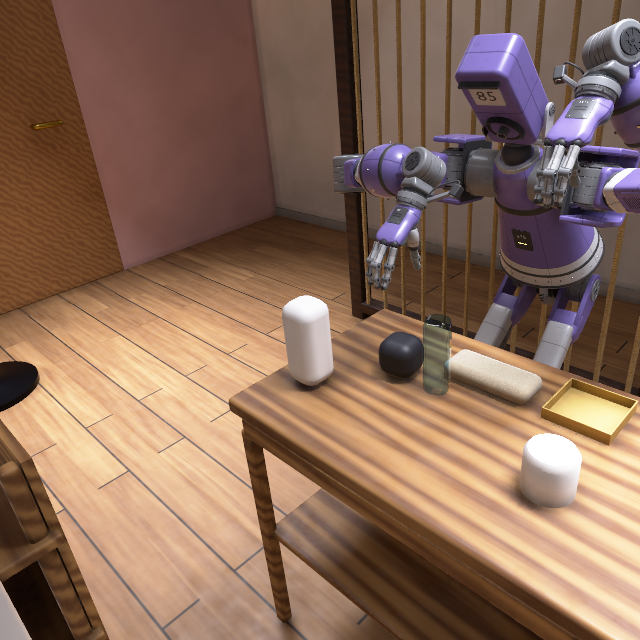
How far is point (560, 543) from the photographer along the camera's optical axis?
849mm

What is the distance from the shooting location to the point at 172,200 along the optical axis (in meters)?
4.27

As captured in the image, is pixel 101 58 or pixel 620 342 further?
pixel 101 58

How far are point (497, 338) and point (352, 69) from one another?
1.51m

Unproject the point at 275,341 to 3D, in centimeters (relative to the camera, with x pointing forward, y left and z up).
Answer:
(303.3, 23.9, -11.6)

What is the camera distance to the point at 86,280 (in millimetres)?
3970

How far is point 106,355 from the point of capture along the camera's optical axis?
3059 mm

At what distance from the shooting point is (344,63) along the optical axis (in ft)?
8.35

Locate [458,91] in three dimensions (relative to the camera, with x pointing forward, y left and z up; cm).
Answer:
(333.8, -82.0, 135.2)

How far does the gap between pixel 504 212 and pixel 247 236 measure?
10.855 feet

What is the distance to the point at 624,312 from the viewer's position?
9.785 feet

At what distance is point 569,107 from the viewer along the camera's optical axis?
0.87m

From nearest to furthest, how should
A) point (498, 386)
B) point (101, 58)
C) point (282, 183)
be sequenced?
point (498, 386), point (101, 58), point (282, 183)

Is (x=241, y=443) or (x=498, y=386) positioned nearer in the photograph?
(x=498, y=386)

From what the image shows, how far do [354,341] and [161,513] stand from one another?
1087 mm

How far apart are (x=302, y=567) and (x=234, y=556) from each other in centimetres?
23.0

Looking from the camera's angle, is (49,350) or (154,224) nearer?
(49,350)

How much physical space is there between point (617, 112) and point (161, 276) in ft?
11.43

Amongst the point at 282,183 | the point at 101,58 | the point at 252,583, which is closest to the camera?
the point at 252,583

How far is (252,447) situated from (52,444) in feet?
4.97

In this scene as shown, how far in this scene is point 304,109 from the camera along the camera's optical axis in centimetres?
430.2

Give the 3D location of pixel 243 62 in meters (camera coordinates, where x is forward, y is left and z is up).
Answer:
(4.366, 0.592, 1.993)

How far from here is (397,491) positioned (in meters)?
0.97
